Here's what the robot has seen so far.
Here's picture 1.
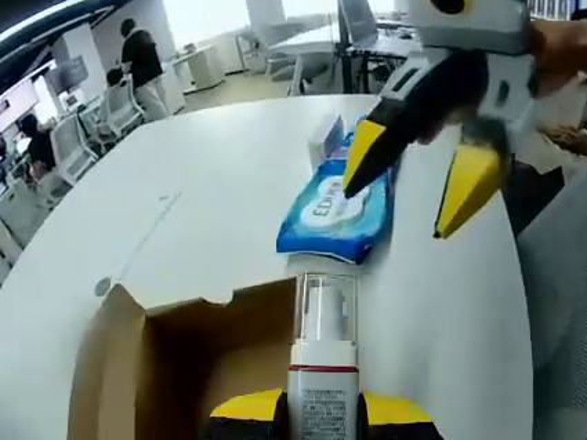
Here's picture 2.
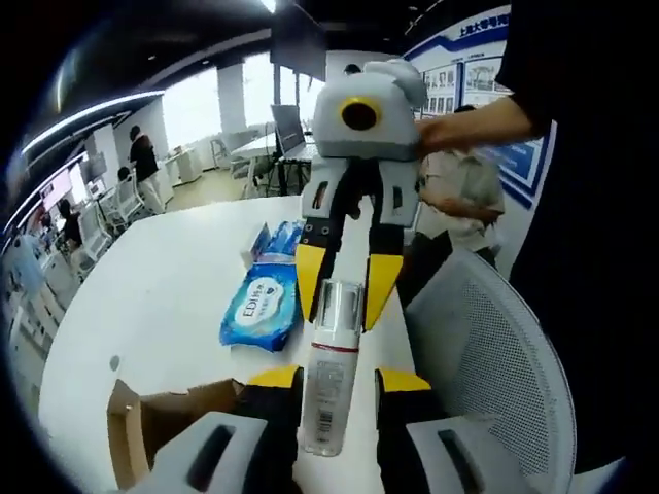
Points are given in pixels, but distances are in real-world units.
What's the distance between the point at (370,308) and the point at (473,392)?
22.7 centimetres or so.

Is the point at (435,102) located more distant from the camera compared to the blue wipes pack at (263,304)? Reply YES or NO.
YES

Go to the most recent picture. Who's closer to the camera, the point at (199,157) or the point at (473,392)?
The point at (473,392), by the look of it.

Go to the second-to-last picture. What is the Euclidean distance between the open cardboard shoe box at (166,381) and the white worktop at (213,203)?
Approximately 31.6 centimetres.

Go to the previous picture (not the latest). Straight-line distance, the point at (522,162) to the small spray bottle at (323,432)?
~97.7 centimetres

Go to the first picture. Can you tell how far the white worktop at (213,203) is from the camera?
It's about 48.7 centimetres away.

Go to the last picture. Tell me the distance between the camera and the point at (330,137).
Its depth is about 13.5 centimetres.

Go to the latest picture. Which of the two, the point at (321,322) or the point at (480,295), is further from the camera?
The farther one is the point at (480,295).

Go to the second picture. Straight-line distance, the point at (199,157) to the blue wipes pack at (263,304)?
Straight line: 460.9 centimetres.

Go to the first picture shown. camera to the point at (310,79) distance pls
Roughly 247.7 centimetres.

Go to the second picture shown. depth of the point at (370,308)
Depth: 12.4 centimetres.

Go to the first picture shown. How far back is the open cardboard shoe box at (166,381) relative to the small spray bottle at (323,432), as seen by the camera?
Close to 14.3 centimetres.

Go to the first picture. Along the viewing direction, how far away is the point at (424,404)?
Looks like 20.0 centimetres.

